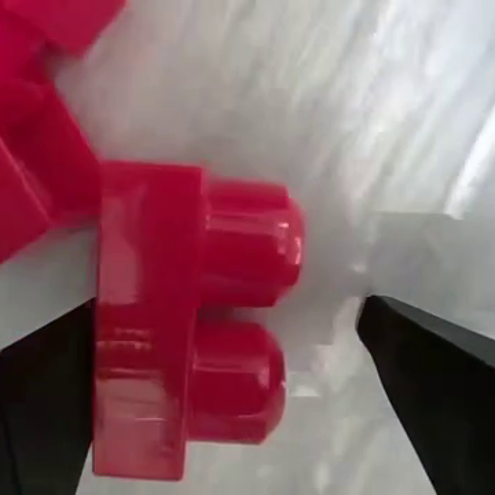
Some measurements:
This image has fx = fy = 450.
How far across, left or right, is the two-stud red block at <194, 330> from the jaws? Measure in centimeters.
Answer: left: 1.2
